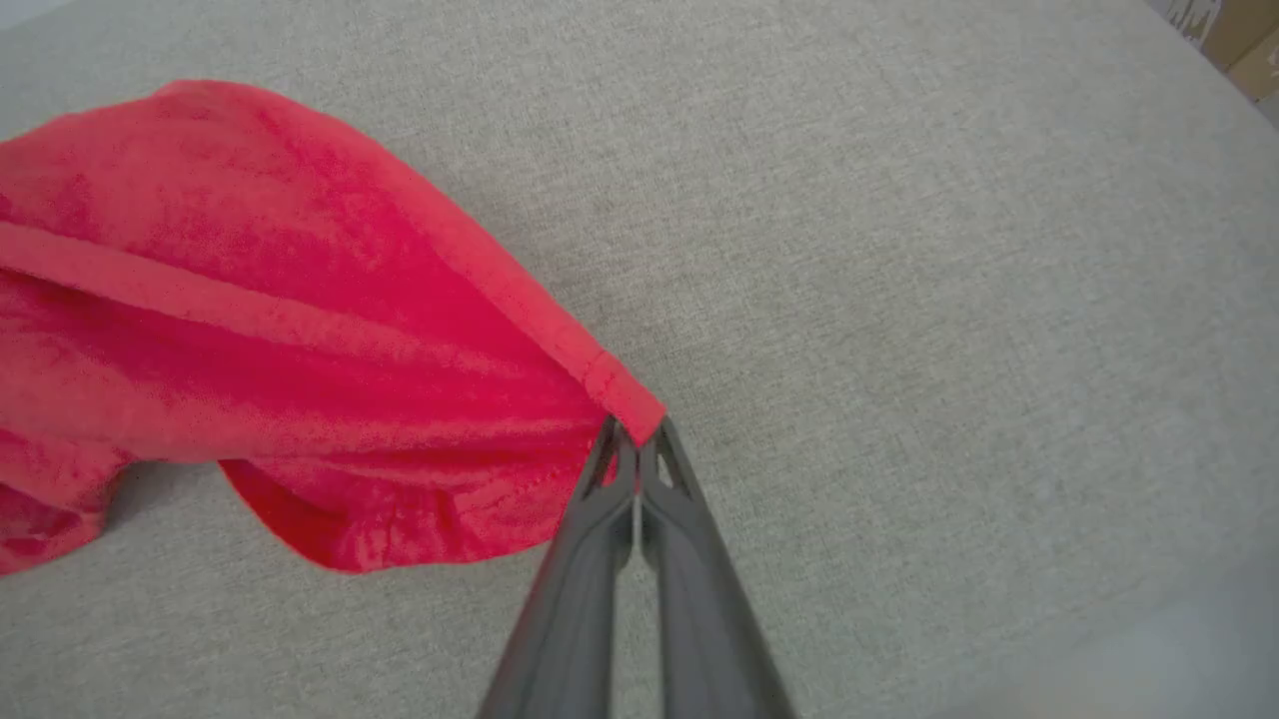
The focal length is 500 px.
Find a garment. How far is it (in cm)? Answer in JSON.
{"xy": [300, 319], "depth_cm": 13.7}
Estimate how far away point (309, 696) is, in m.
0.131
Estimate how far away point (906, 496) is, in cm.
13.9
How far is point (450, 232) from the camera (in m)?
0.140
